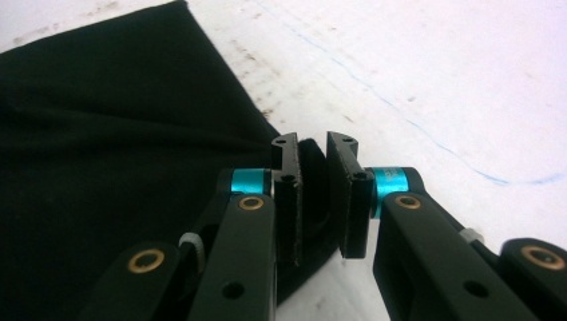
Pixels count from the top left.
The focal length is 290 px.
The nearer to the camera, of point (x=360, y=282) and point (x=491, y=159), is point (x=360, y=282).
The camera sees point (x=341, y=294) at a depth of 11 cm.
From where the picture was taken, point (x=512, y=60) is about 18 cm away.
